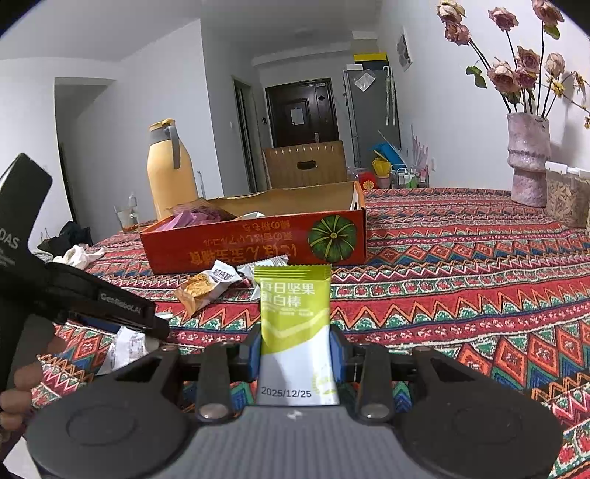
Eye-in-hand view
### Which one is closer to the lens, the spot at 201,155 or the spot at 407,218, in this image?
the spot at 407,218

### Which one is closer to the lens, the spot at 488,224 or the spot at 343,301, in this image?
the spot at 343,301

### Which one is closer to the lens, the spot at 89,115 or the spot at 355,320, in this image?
the spot at 355,320

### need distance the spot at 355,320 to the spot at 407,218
0.325 m

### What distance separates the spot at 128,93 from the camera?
2.458 m

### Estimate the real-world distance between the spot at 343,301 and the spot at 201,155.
2.976 m

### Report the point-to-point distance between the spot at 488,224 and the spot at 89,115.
4.474 m

